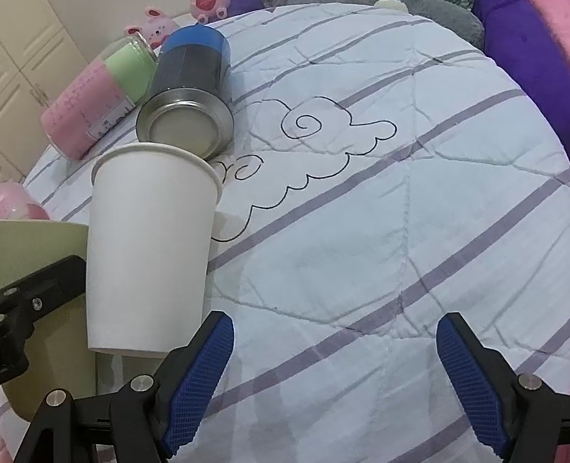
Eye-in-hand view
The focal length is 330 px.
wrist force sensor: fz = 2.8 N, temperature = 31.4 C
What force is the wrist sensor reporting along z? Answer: The wrist sensor reports a z force of 2.8 N.
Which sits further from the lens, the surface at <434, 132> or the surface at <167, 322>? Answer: surface at <434, 132>
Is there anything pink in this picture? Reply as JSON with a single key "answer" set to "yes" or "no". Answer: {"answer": "yes"}
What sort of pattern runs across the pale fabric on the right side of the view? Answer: Grey diagonal stripes
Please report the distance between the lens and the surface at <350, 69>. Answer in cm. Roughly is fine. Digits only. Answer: 22
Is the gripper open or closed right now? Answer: It's open
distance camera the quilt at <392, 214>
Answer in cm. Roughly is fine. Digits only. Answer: 15
